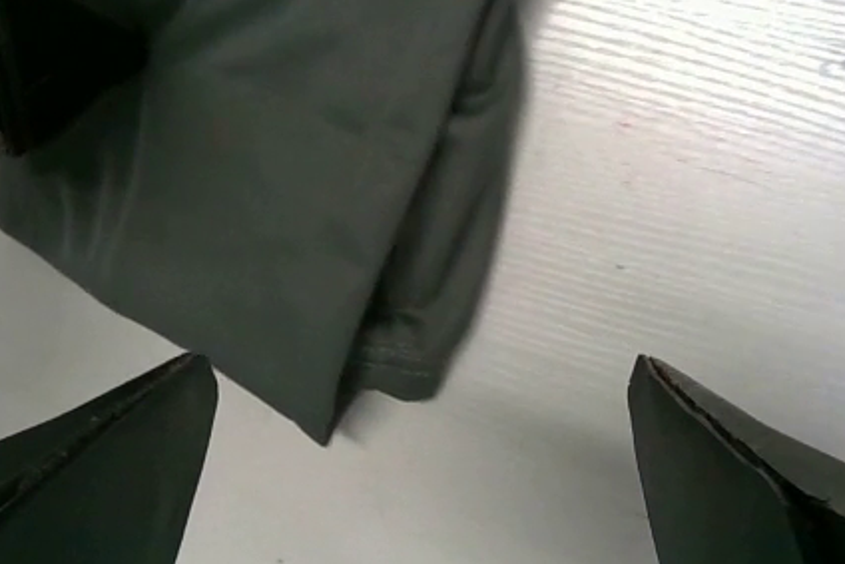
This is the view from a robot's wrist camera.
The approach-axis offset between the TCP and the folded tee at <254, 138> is 17.5 centimeters.
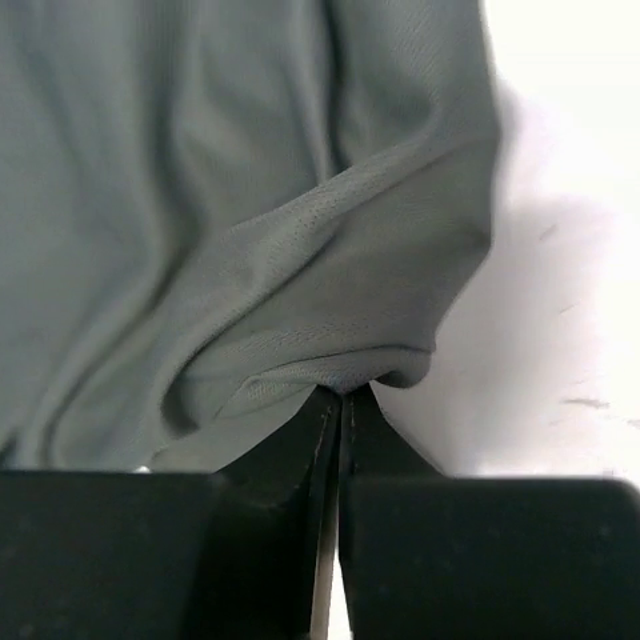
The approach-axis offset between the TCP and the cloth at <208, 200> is 5.2 centimeters.
